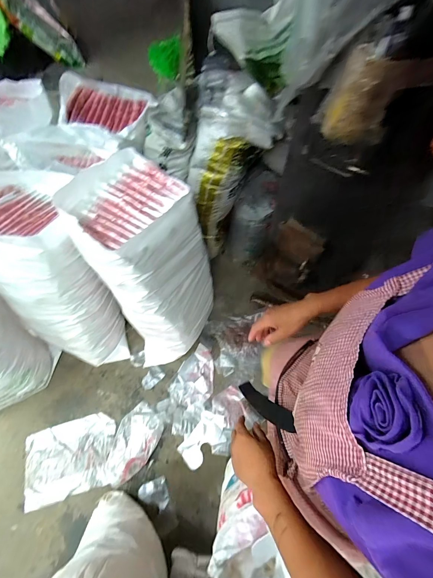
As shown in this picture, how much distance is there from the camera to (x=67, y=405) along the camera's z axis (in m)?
1.159

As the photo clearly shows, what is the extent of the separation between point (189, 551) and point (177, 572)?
0.066 meters

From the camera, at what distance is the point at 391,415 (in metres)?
0.176

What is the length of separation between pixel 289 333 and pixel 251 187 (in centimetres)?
93.5

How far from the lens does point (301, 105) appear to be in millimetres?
863

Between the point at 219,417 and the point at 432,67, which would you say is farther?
the point at 219,417

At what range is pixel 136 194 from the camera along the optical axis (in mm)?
779

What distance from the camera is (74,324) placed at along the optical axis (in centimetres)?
100.3

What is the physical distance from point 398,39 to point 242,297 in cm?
109.1

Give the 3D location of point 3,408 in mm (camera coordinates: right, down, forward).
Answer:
(-961, 541, 1147)

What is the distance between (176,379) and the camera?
1.221 metres

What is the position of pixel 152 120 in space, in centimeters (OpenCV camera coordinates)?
(-26.0, -68.6, 104.2)

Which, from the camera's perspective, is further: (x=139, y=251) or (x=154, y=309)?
(x=154, y=309)

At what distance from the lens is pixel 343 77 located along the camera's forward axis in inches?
18.27

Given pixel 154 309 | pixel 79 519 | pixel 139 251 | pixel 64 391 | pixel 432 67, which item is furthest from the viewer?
pixel 64 391

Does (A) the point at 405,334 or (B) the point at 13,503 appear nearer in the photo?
(A) the point at 405,334

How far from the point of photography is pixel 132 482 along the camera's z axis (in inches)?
40.78

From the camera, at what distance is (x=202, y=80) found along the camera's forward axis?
0.969 metres

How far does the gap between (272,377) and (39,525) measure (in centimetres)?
107.0

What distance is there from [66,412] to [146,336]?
520mm

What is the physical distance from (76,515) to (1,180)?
1.241 meters

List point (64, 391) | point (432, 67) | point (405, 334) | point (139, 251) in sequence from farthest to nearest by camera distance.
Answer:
1. point (64, 391)
2. point (139, 251)
3. point (432, 67)
4. point (405, 334)

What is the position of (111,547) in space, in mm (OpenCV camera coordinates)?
(-291, 718, 706)
